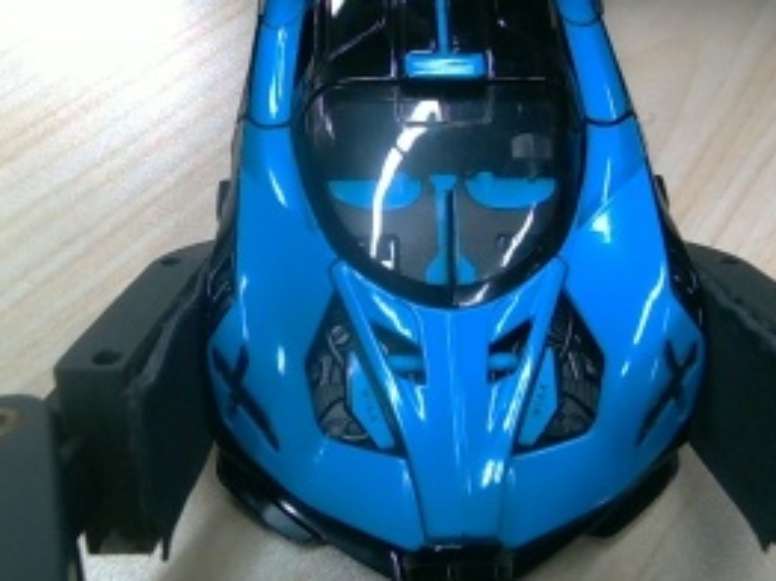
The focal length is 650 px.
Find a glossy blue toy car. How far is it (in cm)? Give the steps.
Pixel: (454, 315)
Edge pixels: (220, 235), (676, 235)
Size in the image = 676 - 220 = 456 px
Real size ~ 5.9 cm
Distance from the camera = focal length * real size / size in the image = 650 * 5.9 / 456 = 8.4 cm
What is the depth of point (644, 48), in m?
0.14
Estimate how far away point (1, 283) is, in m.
0.12
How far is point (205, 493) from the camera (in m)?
0.09
